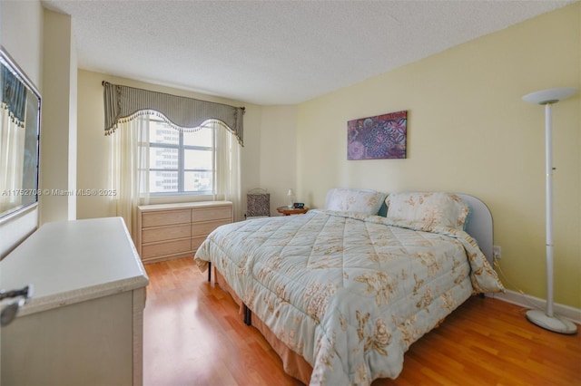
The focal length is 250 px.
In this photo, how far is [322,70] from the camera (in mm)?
3018

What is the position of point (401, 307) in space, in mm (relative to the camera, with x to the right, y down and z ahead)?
(596, 616, 1336)

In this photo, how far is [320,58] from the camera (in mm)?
2711

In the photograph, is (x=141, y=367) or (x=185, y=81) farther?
(x=185, y=81)

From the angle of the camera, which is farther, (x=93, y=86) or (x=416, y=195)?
(x=93, y=86)

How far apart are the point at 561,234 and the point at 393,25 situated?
85.1 inches

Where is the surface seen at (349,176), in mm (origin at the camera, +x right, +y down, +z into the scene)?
(831, -238, 3535)

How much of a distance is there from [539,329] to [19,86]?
3.49 meters

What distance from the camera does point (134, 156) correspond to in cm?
333

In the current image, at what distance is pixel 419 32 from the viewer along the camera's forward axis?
7.27 ft

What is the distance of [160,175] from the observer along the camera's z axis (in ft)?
12.0

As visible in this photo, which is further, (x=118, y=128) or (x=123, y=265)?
(x=118, y=128)

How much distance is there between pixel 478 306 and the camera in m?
2.13

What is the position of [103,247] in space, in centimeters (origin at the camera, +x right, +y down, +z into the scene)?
(-86, 25, 115)

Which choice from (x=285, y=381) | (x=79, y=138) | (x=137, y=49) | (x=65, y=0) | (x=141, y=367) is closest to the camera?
(x=141, y=367)

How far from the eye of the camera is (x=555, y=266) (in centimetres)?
201

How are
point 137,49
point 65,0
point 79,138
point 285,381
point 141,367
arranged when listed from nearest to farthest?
point 141,367, point 285,381, point 65,0, point 137,49, point 79,138

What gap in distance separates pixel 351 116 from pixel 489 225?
207 cm

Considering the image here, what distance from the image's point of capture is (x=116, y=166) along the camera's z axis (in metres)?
3.23

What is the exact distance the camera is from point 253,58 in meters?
2.71

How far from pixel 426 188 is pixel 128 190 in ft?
12.0

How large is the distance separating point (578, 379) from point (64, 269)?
253cm

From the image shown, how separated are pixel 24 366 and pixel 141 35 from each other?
2.59 m
